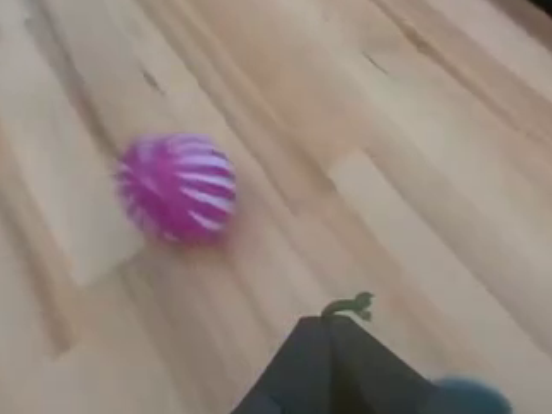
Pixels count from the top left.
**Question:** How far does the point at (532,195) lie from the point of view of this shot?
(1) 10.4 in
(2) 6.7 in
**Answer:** (1)

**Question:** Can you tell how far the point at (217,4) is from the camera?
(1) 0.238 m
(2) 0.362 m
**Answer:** (2)

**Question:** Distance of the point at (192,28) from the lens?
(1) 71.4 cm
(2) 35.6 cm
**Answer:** (2)

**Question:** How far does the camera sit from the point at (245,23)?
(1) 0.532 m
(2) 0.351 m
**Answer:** (2)

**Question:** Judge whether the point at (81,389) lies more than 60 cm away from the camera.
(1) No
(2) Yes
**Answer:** (1)

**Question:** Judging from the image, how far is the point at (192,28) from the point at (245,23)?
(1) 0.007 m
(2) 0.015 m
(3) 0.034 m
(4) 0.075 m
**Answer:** (3)

